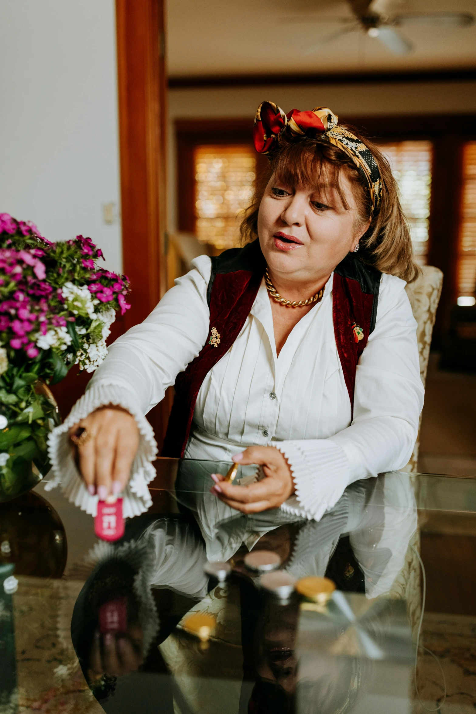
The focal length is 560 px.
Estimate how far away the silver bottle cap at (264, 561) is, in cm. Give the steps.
Edge pixels: (243, 561), (281, 561)
Physical span ≈ 5.2 cm
Span in pixels = 281 − 243 = 38 px
Distance = focal length × physical span / span in pixels = 560 × 5.2 / 38 = 76.6 cm
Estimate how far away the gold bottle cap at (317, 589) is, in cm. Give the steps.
Edge pixels: (295, 588), (335, 588)
Physical span ≈ 5.3 cm
Span in pixels = 335 − 295 = 40 px
Distance = focal length × physical span / span in pixels = 560 × 5.3 / 40 = 74.2 cm
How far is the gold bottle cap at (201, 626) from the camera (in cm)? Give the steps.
Edge pixels: (186, 617), (212, 633)
Physical span ≈ 3.5 cm
Span in pixels = √((212 − 186)² + (633 − 617)²) = 31 px
Distance = focal length × physical span / span in pixels = 560 × 3.5 / 31 = 63.2 cm
